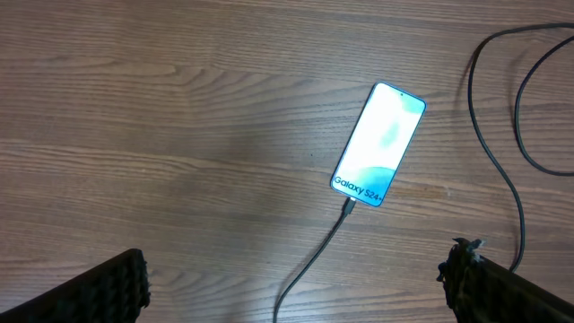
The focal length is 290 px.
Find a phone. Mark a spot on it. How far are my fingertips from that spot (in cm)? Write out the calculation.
Where the fingertips would meet: pixel (284, 265), depth ≈ 9.5 cm
Phone: pixel (391, 116), depth ≈ 39.0 cm
Ahead = object depth - fingertip depth = 39.0 - 9.5 = 29.5 cm
Right of the fingertips ≈ 14.0 cm
Down from the fingertips ≈ -9.5 cm
Distance = √(ahead² + right² + down²) = √(29.5² + 14.0² + (-9.5)²) = 34.0 cm
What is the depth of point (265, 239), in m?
0.407
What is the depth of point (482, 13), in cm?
39.1
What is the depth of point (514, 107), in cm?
39.7
